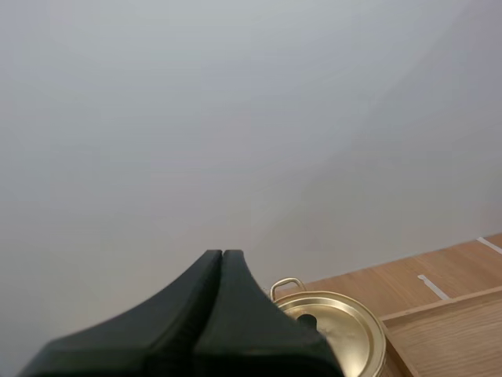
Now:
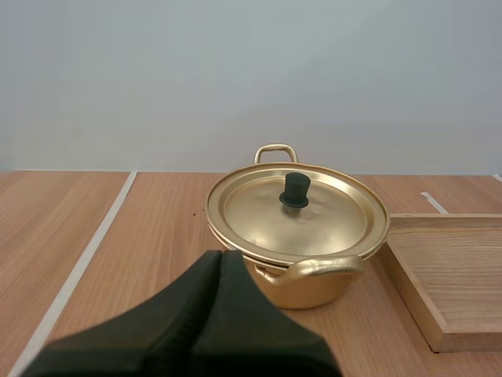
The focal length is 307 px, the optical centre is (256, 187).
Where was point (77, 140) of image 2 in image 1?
[124, 302]
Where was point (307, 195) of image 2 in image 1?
[318, 327]
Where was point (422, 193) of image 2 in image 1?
[419, 276]
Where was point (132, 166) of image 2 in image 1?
hidden
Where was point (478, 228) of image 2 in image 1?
[472, 307]
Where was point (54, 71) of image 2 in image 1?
[102, 257]
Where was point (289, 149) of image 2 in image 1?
[296, 280]
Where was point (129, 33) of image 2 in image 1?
[153, 217]
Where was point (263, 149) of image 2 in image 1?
[276, 285]
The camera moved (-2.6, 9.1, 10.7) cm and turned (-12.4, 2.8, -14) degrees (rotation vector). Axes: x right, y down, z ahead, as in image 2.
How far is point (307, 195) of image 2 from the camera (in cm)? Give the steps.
Same point in image 1: (318, 327)
Lens distortion: small
With the camera's turn undone = (318, 327) rotated by (12.4, -2.8, 14) degrees = (274, 261)
Shift in y = 261 - 195 = 66 px
Pixels from centre = 261 - 187 = 74 px
Depth = (focal length · move down - pixels from centre · move ahead) / shift = (307 · 9.1 - 74 · 10.7) / 66 = (2793.7 - 791.8) / 66 = 2001.9 / 66 = 30.3 cm
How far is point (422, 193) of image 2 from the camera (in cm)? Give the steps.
Same point in image 1: (419, 276)
Lens distortion: small
With the camera's turn undone = (419, 276) rotated by (12.4, -2.8, 14) degrees = (376, 239)
Shift in x = 376 - 422 = -46 px
Pixels from centre = 376 - 256 = 120 px
Depth = (focal length · move right - pixels from centre · move ahead) / shift = (307 · (-2.6) - 120 · 10.7) / (-46) = (-798.2 - 1284) / (-46) = -2082.2 / (-46) = 45.3 cm
